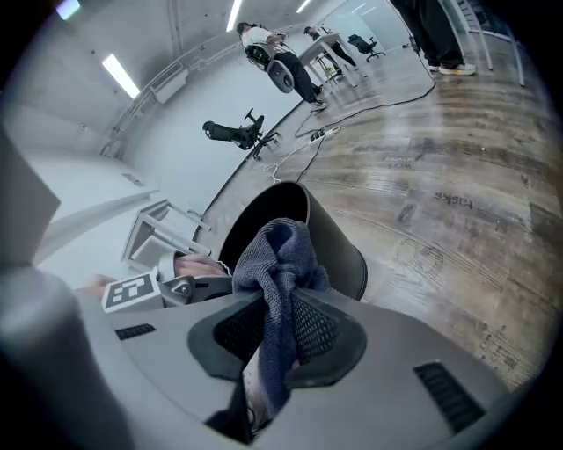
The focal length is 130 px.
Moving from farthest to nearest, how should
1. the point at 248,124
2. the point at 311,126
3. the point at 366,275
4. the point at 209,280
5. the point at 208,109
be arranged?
the point at 208,109
the point at 248,124
the point at 311,126
the point at 366,275
the point at 209,280

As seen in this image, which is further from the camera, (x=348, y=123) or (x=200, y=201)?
(x=200, y=201)

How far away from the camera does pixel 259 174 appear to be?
4.727ft

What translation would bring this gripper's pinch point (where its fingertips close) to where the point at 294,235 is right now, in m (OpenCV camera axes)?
(0.019, -0.043, 0.005)

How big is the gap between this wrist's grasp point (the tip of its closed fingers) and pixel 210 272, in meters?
0.101

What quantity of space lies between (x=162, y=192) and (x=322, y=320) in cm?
390.7

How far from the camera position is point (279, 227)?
0.373 ft

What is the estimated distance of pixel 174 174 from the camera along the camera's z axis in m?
2.573

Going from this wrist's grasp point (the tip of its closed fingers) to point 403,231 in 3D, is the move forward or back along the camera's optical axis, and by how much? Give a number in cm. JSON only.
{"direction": "forward", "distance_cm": 14.3}

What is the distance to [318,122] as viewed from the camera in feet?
3.707

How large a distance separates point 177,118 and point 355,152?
3779mm

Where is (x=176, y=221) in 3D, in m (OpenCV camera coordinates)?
(-2.080, -0.065, 2.286)

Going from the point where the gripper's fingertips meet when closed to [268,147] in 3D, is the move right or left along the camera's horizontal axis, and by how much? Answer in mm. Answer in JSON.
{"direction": "left", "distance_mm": 187}

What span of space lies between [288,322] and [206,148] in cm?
363.3

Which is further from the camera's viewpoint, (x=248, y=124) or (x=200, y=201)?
(x=200, y=201)

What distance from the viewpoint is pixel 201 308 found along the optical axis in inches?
2.50

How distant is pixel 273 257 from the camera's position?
0.104 metres

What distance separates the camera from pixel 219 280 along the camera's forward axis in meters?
0.151

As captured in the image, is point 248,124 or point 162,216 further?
point 248,124

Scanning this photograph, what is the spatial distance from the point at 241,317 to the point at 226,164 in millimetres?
3572

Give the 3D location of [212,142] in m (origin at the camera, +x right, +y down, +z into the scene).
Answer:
(-1.602, -1.936, 2.679)

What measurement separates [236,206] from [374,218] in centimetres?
135.2

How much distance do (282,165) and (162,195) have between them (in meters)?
3.196

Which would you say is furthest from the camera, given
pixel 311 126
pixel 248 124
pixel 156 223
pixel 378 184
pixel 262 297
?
pixel 248 124

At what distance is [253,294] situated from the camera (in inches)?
3.56

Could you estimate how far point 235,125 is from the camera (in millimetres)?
2728

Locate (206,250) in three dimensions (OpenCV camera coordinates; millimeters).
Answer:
(-754, 273, 1251)
